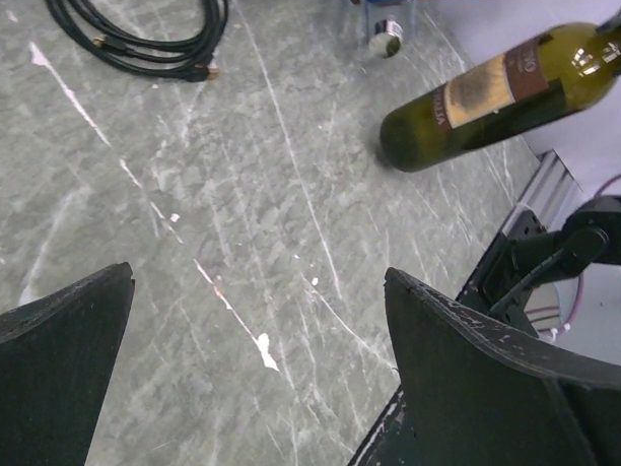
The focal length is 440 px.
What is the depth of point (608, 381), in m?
0.055
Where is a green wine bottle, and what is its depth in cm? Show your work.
Location: (546, 80)
Edges: (527, 41), (558, 119)
Span in pixels = √((558 - 527)² + (119 - 41)²) = 84 px
Real span ≈ 7.1 cm
Depth = focal length · real span / span in pixels = 440 · 7.1 / 84 = 37.2 cm
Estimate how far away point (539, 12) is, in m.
0.659
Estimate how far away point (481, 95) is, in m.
0.388
